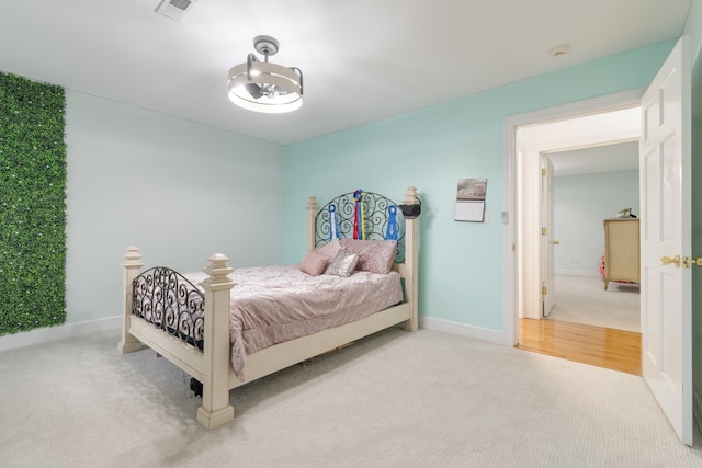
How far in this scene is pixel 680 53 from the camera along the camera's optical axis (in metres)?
1.68

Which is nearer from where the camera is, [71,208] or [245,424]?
[245,424]

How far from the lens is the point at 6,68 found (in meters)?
2.91

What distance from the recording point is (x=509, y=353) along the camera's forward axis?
2.95 metres

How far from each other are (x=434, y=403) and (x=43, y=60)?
158 inches

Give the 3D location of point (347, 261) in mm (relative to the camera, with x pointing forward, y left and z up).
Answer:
(3504, 40, -288)

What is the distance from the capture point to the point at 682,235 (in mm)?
1665

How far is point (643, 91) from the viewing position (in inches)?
99.2

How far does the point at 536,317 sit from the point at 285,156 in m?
4.23

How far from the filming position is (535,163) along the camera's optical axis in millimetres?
4215

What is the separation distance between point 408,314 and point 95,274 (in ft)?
10.9

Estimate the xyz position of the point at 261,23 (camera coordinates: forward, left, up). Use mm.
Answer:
(2248, 603, 1420)

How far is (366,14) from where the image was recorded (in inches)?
85.2

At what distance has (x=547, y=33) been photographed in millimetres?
2357

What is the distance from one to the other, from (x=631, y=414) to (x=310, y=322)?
206 cm

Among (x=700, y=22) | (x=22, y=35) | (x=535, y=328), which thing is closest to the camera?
(x=700, y=22)

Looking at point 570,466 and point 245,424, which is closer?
point 570,466

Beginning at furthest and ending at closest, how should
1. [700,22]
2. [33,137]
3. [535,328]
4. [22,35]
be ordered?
[535,328], [33,137], [22,35], [700,22]

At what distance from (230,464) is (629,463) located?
1.85 m

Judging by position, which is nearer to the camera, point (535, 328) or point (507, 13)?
point (507, 13)

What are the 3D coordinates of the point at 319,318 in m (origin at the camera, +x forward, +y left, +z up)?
(2.58, 0.24, -0.65)

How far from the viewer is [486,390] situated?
2256mm

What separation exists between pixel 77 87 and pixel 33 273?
6.03ft
